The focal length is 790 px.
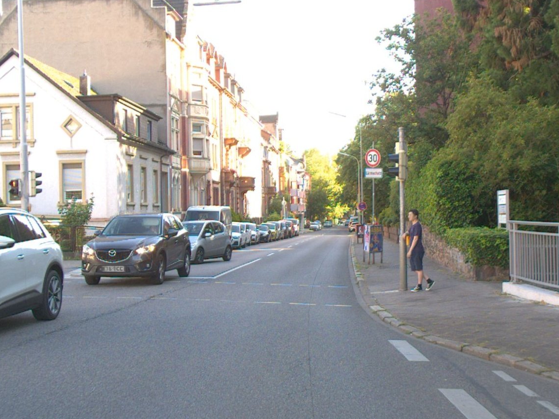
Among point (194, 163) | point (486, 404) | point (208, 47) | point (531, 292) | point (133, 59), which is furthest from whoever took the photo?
point (208, 47)

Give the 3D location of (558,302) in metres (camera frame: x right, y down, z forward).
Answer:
(4.63, 1.46, 13.15)

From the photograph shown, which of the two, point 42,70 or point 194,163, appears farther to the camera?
point 194,163

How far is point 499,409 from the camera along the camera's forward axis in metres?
6.79

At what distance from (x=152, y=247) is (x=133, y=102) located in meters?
36.1

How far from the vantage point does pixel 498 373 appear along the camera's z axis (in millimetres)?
8339

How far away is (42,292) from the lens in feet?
37.7

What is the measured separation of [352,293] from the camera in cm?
1731

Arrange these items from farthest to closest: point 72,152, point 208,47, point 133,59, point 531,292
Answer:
point 208,47 > point 133,59 > point 72,152 > point 531,292

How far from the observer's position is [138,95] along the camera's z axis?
53075mm

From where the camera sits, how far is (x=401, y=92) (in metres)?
35.1

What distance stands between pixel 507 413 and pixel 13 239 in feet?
21.4

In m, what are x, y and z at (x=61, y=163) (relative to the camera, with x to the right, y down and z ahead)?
(-11.42, -2.32, 41.60)

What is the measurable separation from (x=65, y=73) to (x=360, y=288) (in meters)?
39.9

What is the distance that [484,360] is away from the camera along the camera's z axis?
916 cm

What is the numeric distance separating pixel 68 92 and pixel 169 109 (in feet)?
40.6

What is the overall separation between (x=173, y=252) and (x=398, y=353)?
1120 centimetres

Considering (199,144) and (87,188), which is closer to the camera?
(87,188)

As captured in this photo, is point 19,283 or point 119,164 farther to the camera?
point 119,164

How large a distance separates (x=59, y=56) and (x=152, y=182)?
12.0 m

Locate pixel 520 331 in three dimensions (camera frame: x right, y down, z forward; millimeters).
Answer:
(3217, 1551, 10593)

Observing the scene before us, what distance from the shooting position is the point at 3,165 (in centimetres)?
4198

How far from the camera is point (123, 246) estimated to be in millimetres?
18332
